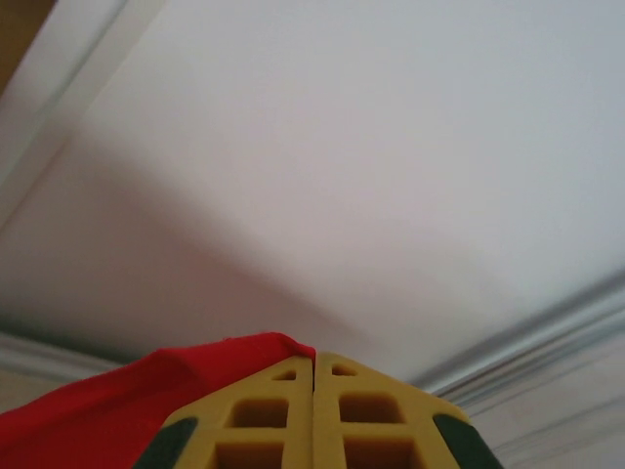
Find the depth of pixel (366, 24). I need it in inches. approx. 14.8 inches
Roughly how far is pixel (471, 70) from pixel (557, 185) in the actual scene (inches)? approx. 10.5 inches
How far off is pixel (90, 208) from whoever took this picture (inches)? approx. 18.5 inches
